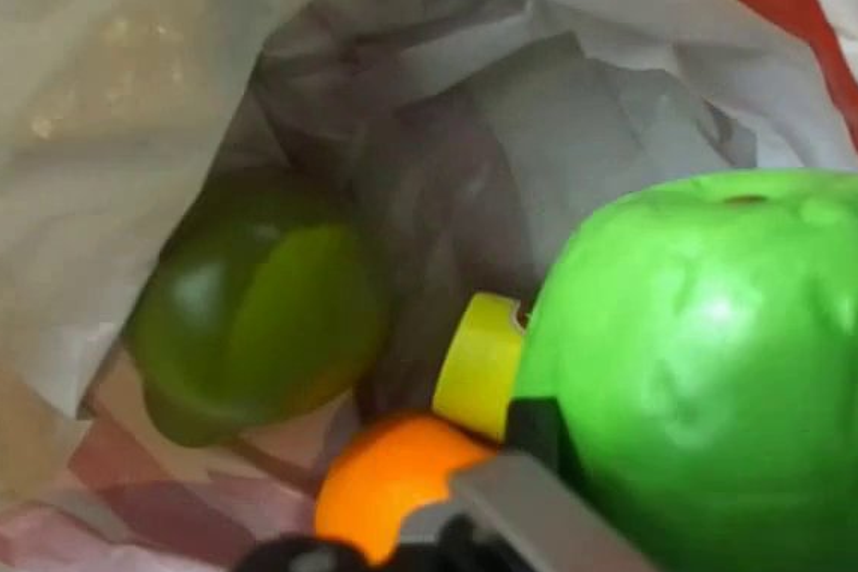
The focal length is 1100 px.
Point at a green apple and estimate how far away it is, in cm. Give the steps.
Pixel: (258, 327)
Edge pixels: (129, 342), (373, 259)
Apparent span = √((373 - 129)² + (342 - 259)²) = 258 px
Physical span ≈ 6.1 cm
Distance = focal length · physical span / apparent span = 1100 · 6.1 / 258 = 26.0 cm
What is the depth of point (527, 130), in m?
0.295
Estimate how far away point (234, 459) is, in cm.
33.8
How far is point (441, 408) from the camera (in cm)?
30.1
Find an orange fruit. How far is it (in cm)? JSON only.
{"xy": [384, 482], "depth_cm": 29.2}
